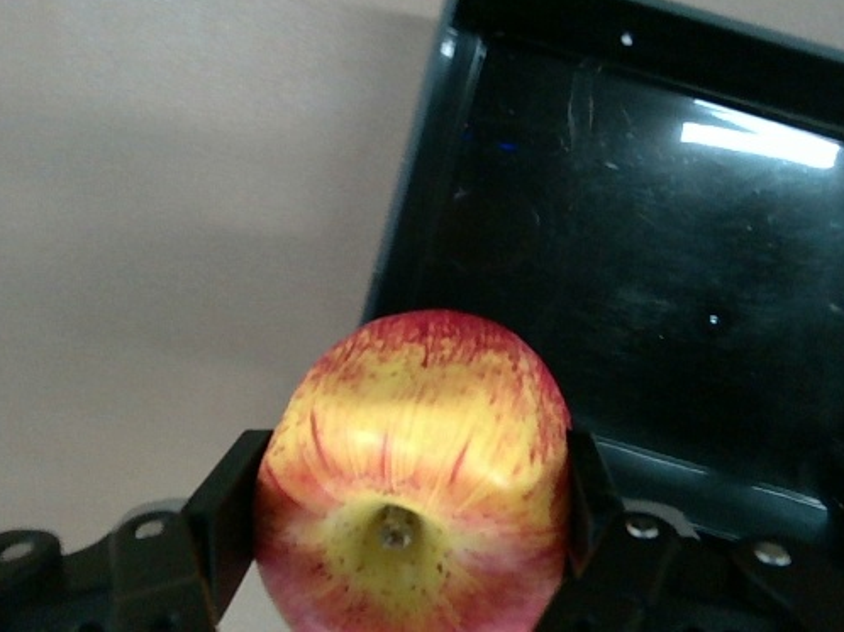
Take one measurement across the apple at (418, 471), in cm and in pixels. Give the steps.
True size ≈ 6.2 cm
Edges: (260, 471), (568, 471)
Size in the image = 568 - 260 = 308 px
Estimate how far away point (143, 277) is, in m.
0.351
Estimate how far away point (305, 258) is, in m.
0.342
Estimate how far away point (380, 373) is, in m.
0.133
